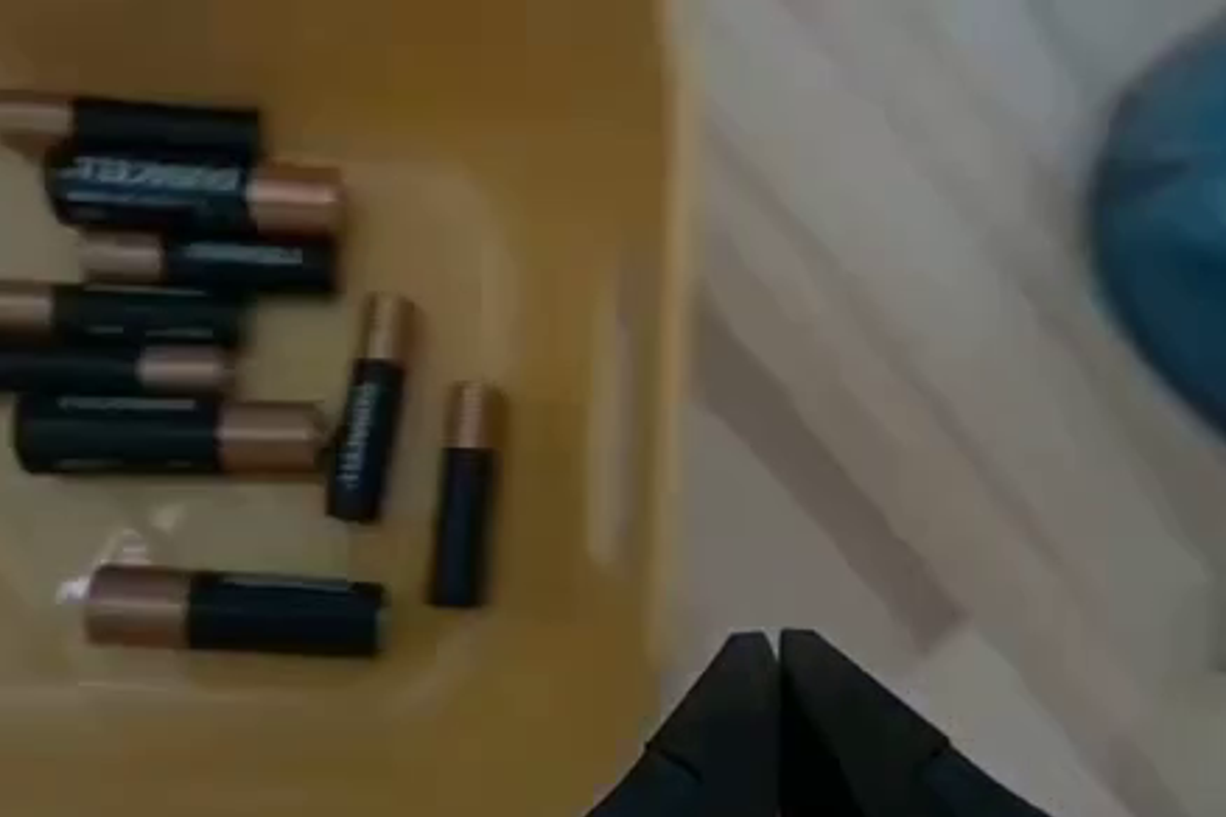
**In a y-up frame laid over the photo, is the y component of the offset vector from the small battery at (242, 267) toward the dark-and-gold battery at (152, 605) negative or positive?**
negative

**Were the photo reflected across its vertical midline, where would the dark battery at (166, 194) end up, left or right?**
right

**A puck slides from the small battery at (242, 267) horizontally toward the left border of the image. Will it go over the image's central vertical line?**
no

